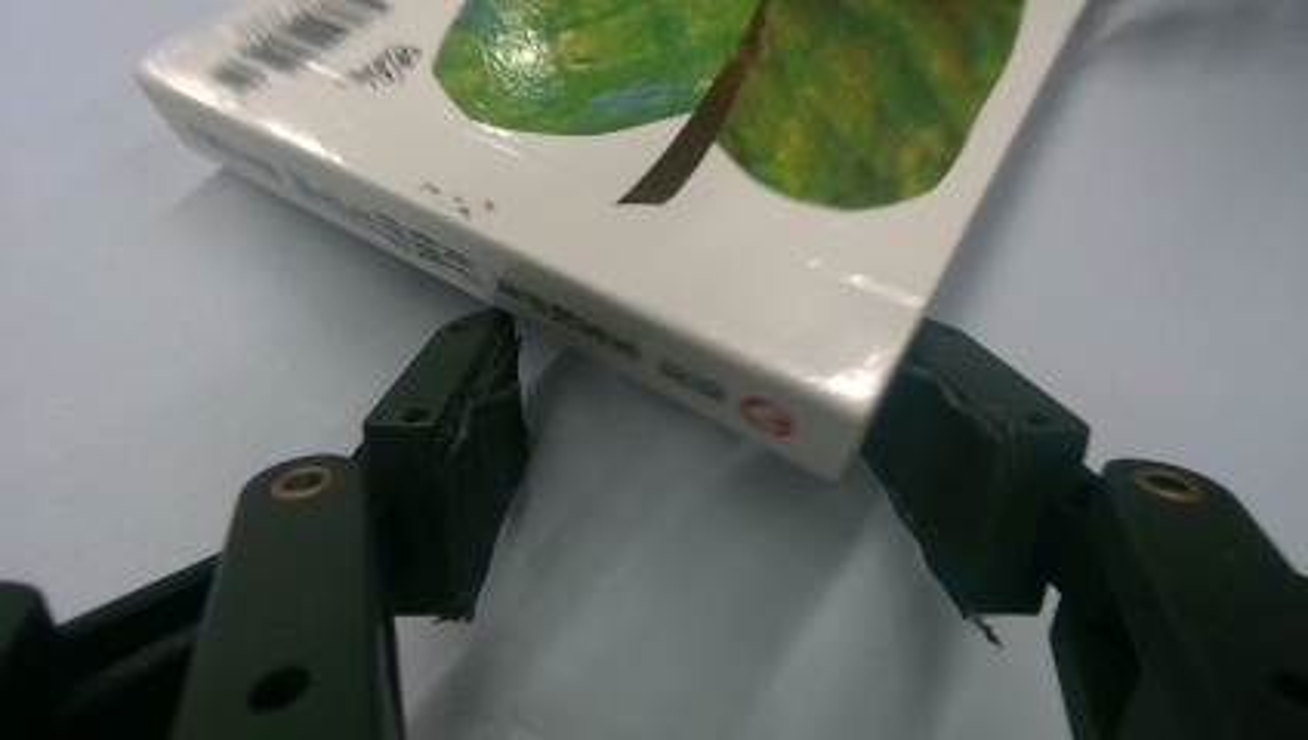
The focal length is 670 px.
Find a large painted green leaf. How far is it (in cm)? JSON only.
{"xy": [837, 87], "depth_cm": 10.0}
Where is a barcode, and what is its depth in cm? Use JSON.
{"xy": [288, 44], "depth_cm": 10.3}
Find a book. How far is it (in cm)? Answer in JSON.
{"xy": [689, 174], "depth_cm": 9.0}
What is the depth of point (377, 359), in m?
0.111
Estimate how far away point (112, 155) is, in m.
0.129
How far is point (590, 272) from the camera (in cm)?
8.2
